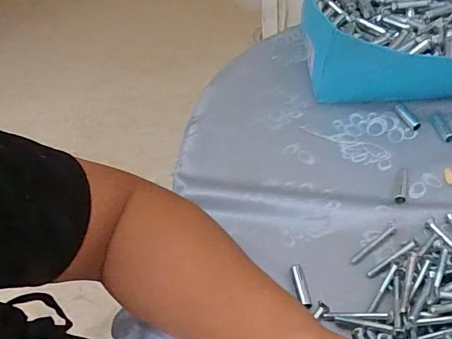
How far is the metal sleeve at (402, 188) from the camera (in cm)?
44.4
